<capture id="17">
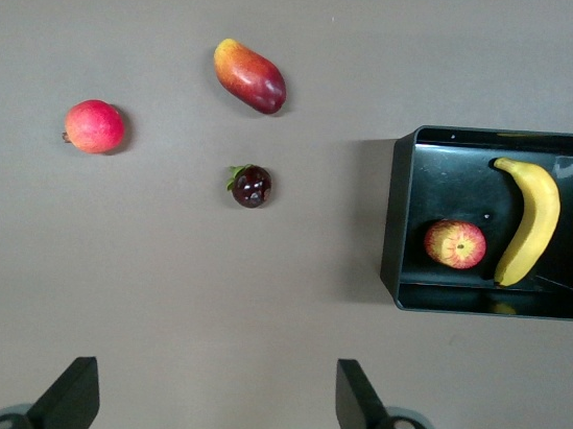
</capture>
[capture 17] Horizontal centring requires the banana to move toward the left.
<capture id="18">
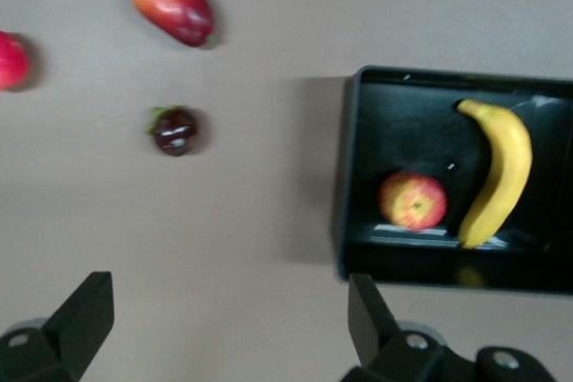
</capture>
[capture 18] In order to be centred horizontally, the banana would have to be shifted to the left.
